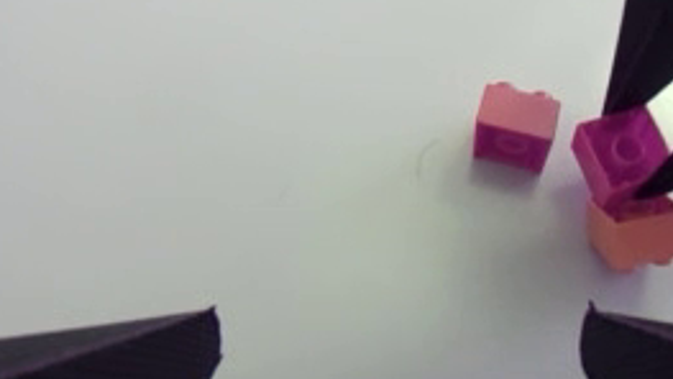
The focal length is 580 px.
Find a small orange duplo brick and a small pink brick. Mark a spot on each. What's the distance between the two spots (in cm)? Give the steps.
Small orange duplo brick: at (641, 234), depth ≈ 20.0 cm
Small pink brick: at (515, 124), depth ≈ 22.4 cm
Offset in the image plane ≈ 6.0 cm
Depth offset = 22.4 − 20.0 = 2.4 cm
Distance = √(offset in the image plane² + depth offset²) = √(6.0² + 2.4²) = 6.5 cm
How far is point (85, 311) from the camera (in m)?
0.24
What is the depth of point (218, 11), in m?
0.30
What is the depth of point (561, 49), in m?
0.27
